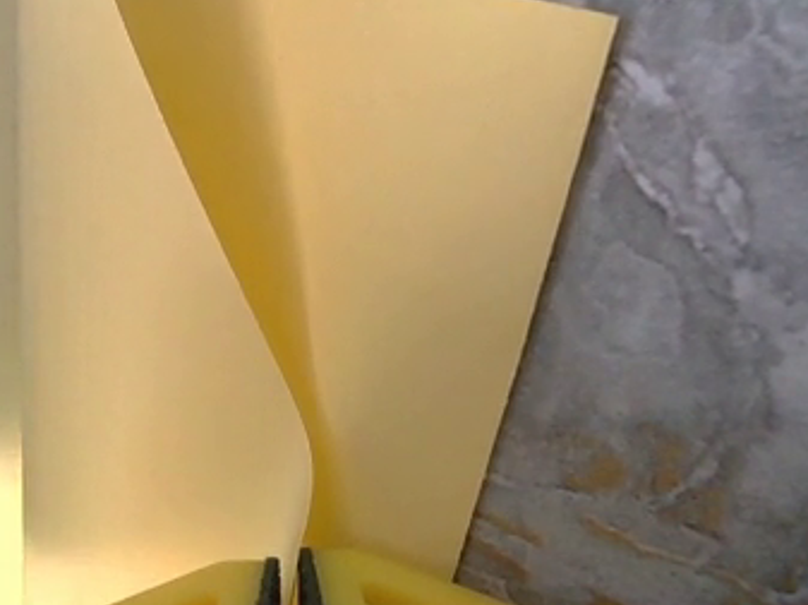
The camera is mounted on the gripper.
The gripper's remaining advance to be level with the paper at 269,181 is 2.0 centimetres.
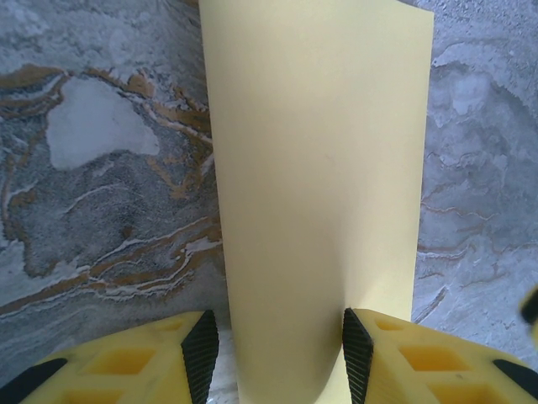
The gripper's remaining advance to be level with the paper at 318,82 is 2.3 centimetres.
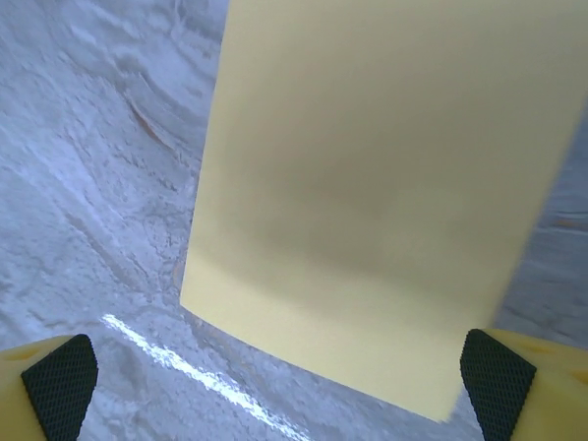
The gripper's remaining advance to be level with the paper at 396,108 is 3.4 centimetres.
